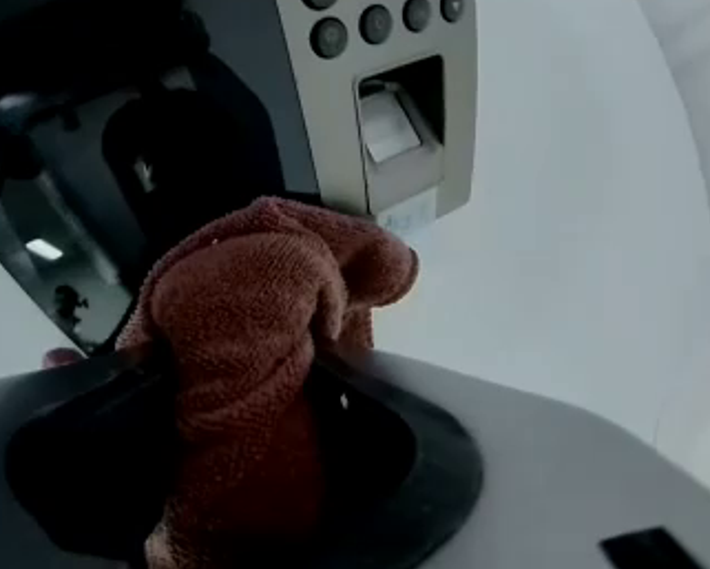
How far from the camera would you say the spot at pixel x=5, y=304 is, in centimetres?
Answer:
10.4 cm
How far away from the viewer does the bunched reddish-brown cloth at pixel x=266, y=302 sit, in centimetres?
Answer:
9.2 cm
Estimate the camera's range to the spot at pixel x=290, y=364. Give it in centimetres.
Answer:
9.3 cm
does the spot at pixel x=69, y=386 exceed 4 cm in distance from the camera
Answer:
yes
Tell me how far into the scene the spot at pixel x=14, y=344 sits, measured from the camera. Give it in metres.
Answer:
0.115 m
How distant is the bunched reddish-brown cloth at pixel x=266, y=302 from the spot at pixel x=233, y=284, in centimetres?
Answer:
1.0 cm
